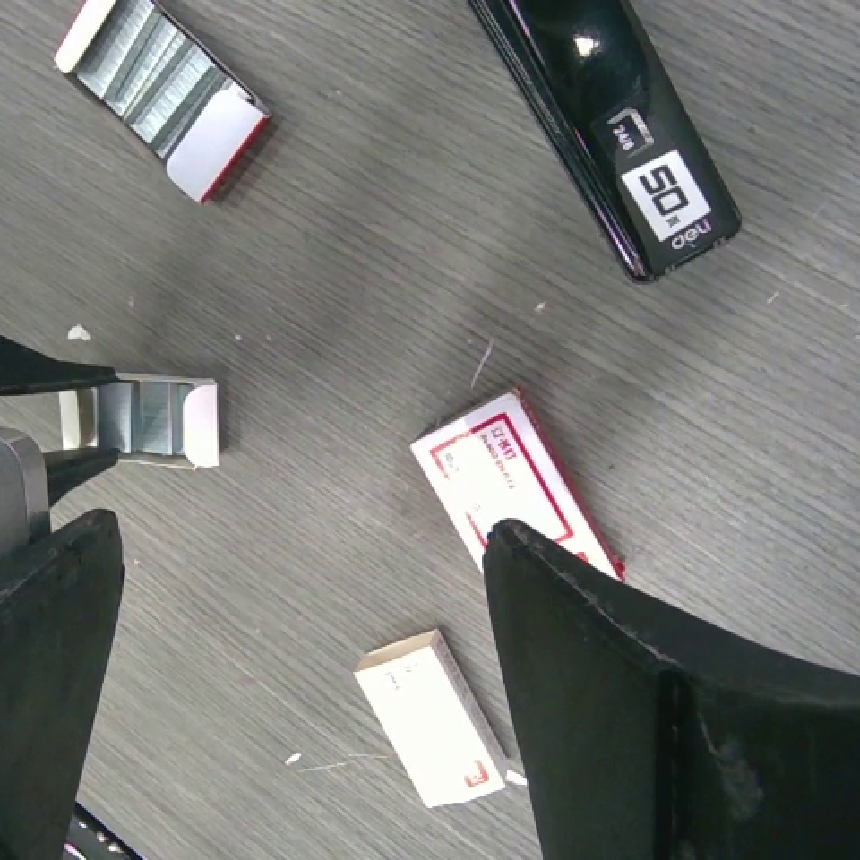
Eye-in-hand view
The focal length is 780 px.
Need to know how long the small white box at pixel [411, 679] is before moving on.
a. 0.057 m
b. 0.034 m
a
If I drew a straight line from the small white box at pixel [411, 679] to the red-and-white box at pixel [490, 464], how long would it be?
a. 0.079 m
b. 0.049 m
c. 0.031 m
a
